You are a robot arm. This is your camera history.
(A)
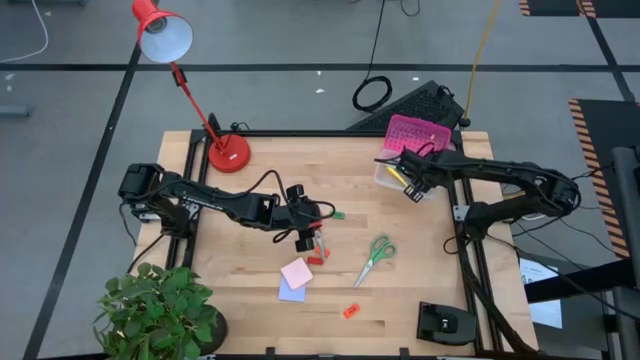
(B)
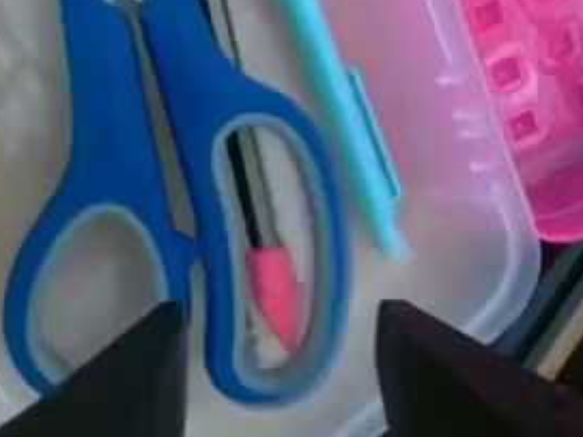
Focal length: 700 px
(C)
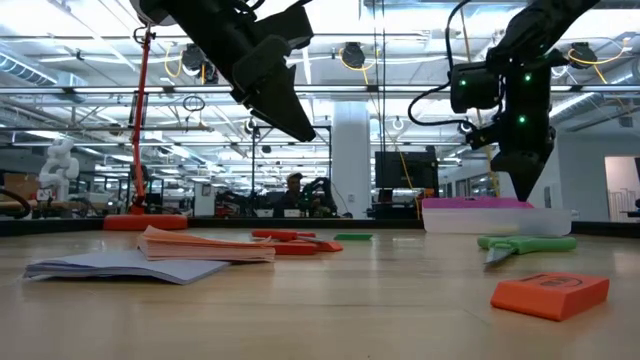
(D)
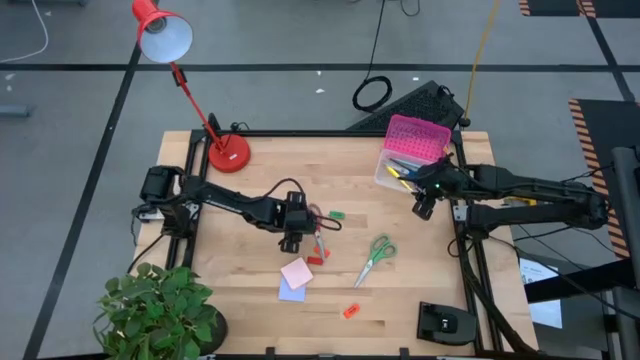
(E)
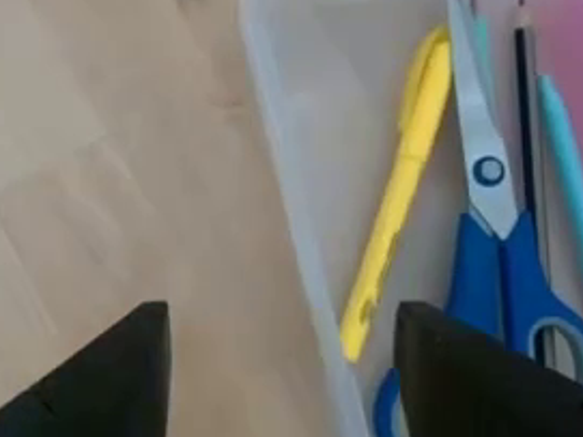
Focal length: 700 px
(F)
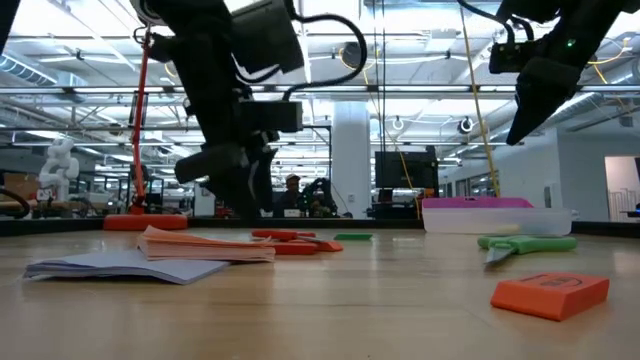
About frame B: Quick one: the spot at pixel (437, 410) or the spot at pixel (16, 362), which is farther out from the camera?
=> The spot at pixel (16, 362)
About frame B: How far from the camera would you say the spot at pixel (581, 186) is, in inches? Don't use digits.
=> Seven inches
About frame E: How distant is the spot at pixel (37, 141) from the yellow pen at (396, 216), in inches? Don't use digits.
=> Five inches
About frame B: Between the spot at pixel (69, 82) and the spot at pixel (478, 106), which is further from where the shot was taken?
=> The spot at pixel (478, 106)
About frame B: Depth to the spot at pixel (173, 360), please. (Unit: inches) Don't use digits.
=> Three inches
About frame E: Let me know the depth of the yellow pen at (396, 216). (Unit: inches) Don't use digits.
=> Ten inches
